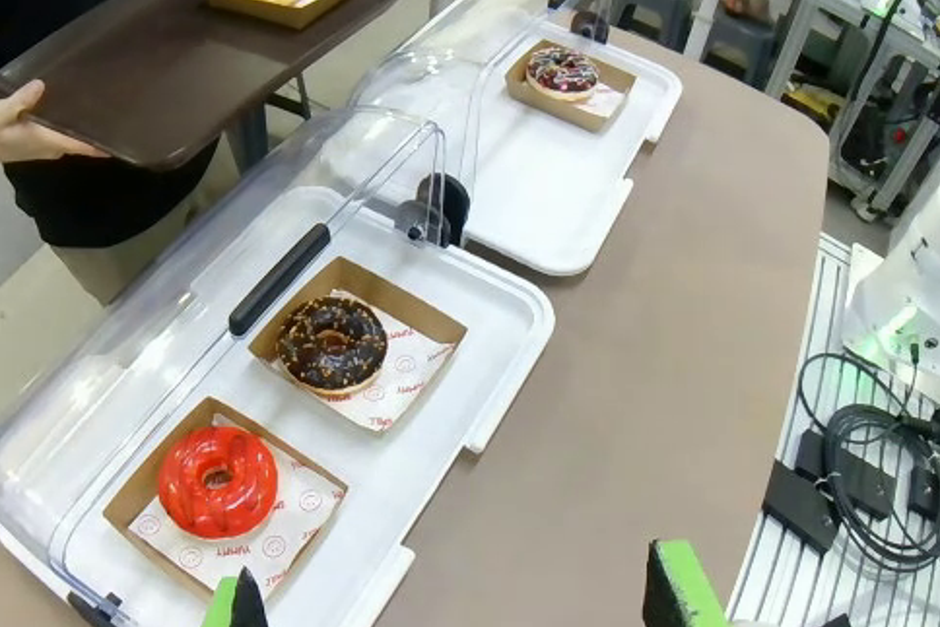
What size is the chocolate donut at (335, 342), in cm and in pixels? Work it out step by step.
Actual size ≈ 9.0 cm
Opposite edges: (297, 380), (369, 309)
Size in pixels = √((369 - 297)² + (380 - 309)²) = 101 px
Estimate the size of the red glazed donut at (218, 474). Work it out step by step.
Actual size ≈ 8.9 cm
Opposite edges: (160, 483), (276, 483)
Size in pixels = 276 - 160 = 116 px
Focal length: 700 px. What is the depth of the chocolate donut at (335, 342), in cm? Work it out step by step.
Distance from the camera = focal length · actual size / size in pixels = 700 · 9.0 / 101 = 62.4 cm
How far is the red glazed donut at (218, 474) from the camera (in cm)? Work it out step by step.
Distance from the camera = focal length · actual size / size in pixels = 700 · 8.9 / 116 = 53.7 cm
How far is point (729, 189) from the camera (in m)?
0.782
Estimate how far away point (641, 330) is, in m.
0.656
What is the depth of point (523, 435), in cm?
58.8
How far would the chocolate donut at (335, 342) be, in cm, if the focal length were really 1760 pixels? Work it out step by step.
Distance from the camera = focal length · actual size / size in pixels = 1760 · 9.0 / 101 = 156.8 cm
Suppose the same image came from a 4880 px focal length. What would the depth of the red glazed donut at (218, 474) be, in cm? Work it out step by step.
Distance from the camera = focal length · actual size / size in pixels = 4880 · 8.9 / 116 = 374.4 cm
